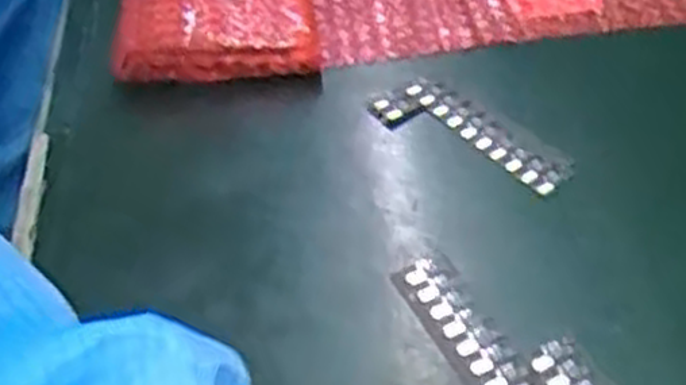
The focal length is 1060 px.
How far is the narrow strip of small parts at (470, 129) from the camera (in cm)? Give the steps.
Edges: (380, 94), (569, 178)
Real span: about 9.5 cm
Span in pixels = sqrt((569 - 380)^2 + (178 - 94)^2) = 207 px
Depth = focal length * real span / span in pixels = 1060 * 9.5 / 207 = 48.6 cm
